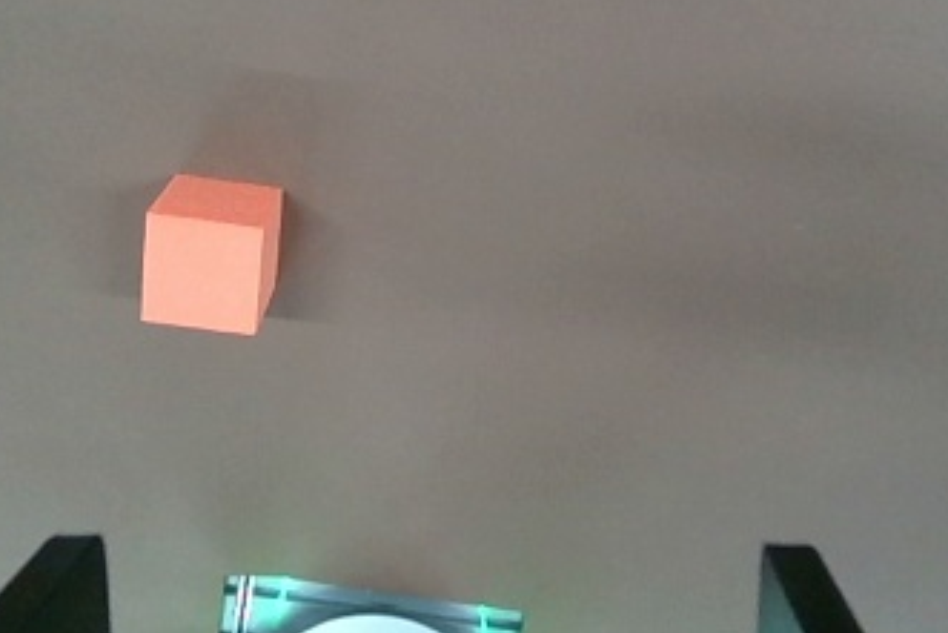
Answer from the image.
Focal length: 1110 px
How far off are the gripper fingertips from the orange block located at column 213, row 230?
(1) 11.3 centimeters
(2) 43.0 centimeters
(3) 22.1 centimeters
(2)
